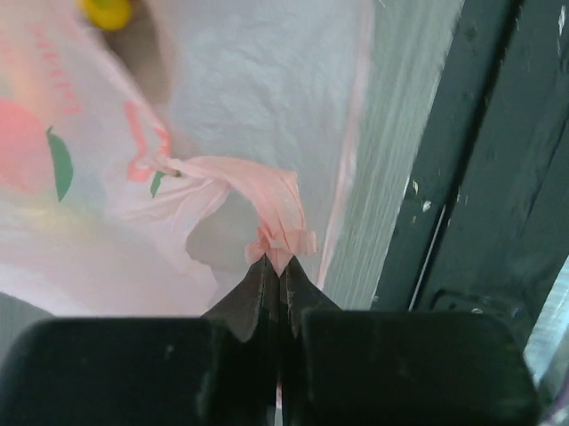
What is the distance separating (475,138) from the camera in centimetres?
28.5

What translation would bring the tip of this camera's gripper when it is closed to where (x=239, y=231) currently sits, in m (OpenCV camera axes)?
(-0.039, -0.003, 0.171)

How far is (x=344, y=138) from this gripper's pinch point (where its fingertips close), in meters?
0.18

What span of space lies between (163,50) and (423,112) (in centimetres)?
22.6

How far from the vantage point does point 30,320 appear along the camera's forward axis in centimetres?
39.3

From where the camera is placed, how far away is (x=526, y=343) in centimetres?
31.3

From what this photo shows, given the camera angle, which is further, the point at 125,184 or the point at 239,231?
the point at 239,231

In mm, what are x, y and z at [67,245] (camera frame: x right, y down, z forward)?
(-175, 24, 277)

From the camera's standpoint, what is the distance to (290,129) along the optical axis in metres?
0.30

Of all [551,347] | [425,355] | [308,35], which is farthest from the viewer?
[551,347]

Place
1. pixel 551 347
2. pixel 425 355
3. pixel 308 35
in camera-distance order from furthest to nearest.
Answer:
pixel 551 347, pixel 308 35, pixel 425 355

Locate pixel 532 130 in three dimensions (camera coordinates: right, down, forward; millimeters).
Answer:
(196, -67, 273)

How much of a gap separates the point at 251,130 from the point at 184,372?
29.3cm

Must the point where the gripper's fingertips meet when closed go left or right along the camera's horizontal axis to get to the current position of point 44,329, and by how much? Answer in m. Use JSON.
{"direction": "left", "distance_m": 0.020}

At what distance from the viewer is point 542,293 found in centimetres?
30.1

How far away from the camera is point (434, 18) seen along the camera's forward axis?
26.8cm

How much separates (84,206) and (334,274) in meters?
0.22

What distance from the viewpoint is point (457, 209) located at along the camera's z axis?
0.974ft

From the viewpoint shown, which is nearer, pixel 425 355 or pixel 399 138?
pixel 425 355

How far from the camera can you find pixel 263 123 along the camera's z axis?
0.31 meters

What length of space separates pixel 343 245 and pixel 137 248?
0.18 m

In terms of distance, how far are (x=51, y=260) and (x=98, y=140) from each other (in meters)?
0.10

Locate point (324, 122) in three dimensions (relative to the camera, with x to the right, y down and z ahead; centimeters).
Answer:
(3.3, -7.9, 29.8)

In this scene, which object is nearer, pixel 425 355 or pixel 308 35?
pixel 425 355

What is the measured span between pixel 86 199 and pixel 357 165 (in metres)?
0.23

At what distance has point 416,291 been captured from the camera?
1.058 ft

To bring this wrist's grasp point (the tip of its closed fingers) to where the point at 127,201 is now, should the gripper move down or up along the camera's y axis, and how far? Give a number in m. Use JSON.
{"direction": "up", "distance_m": 0.030}
